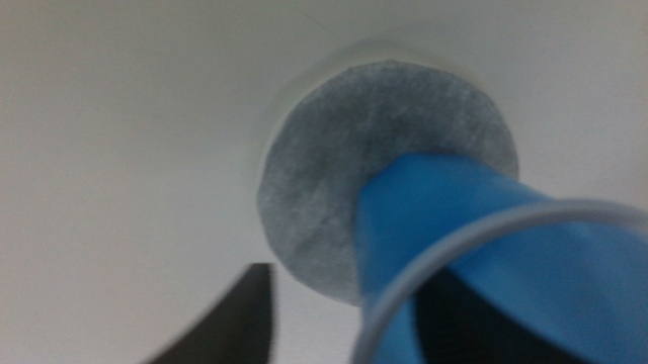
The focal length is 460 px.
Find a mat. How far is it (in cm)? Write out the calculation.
Location: (344, 152)
Endpoints: (272, 249), (473, 86)
Size in the image = sqrt((473 - 272)**2 + (249 - 86)**2) = 259 px
Physical size ~ 8.4 cm
Depth = focal length * physical size / size in the image = 460 * 8.4 / 259 = 14.9 cm
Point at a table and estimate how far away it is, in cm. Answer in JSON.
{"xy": [123, 143], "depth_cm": 14.1}
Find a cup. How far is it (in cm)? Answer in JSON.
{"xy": [476, 243], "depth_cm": 15.9}
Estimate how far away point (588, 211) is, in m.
0.165
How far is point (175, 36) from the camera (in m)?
0.131
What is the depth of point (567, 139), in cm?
14.9
